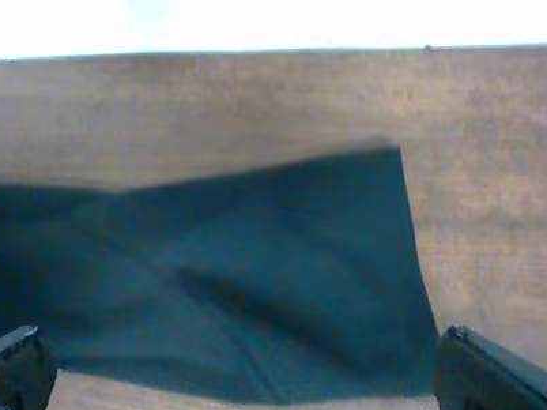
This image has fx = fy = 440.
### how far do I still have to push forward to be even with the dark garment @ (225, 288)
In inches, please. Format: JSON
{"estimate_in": 4.8}

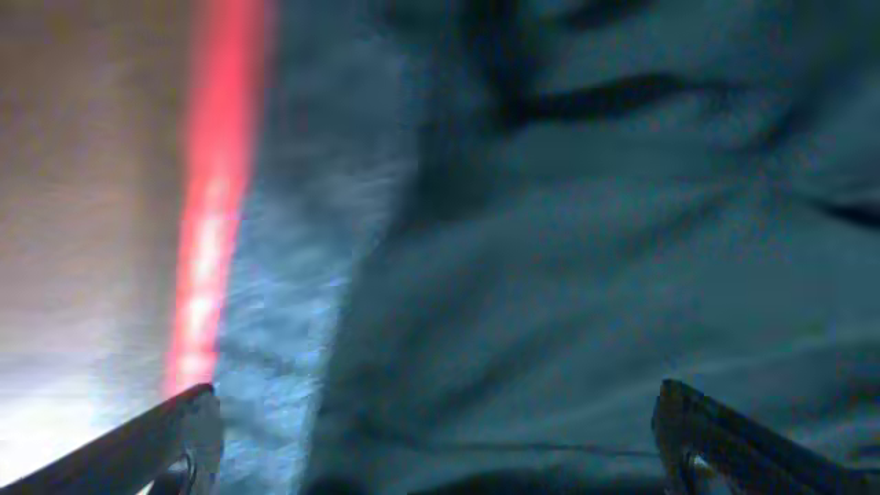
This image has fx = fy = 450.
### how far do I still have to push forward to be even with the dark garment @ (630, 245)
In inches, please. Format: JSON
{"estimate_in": 3.4}

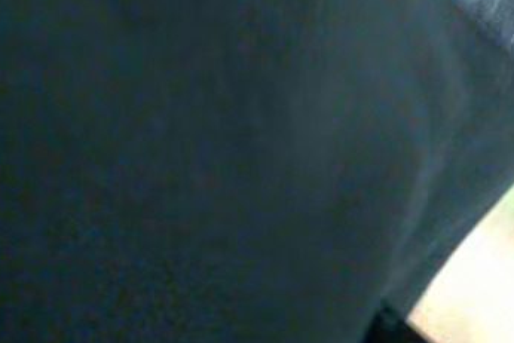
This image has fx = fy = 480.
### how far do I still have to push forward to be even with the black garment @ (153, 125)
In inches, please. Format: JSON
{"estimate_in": 1.2}

